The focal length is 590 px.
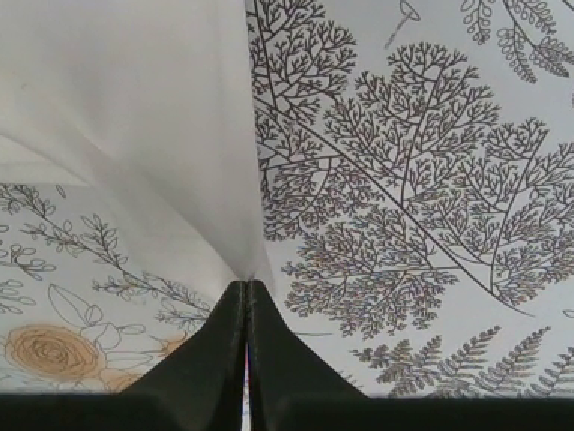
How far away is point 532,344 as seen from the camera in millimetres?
226

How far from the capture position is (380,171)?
170mm

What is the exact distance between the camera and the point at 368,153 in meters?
0.166

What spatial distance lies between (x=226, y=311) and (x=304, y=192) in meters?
0.065

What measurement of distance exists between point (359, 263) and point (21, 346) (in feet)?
0.457

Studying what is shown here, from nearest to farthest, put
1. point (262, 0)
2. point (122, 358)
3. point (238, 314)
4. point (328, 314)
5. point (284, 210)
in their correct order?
point (238, 314) → point (262, 0) → point (284, 210) → point (328, 314) → point (122, 358)

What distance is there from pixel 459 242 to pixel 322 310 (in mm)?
54

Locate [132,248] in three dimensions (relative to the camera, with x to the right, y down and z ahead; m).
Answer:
(-0.051, 0.011, 0.192)

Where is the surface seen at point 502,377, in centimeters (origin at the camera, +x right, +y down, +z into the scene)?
(8.6, 6.5, 24.1)

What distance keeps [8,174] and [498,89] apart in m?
0.137

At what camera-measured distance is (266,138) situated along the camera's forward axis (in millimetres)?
162

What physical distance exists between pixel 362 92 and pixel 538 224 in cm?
7.4

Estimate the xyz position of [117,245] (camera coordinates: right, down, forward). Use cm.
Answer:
(-5.6, 1.0, 19.1)

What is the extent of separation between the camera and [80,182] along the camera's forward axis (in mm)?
171

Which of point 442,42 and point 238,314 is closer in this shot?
point 238,314

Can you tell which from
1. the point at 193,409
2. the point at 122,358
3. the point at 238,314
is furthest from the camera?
the point at 122,358

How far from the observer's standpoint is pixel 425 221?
0.183m

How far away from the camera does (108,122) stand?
0.499ft

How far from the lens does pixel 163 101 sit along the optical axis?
0.149m

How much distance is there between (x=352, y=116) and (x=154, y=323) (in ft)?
0.370

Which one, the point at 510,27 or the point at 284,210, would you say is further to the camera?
the point at 284,210

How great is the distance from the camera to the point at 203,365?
0.089 meters

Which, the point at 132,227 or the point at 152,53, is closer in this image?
the point at 152,53
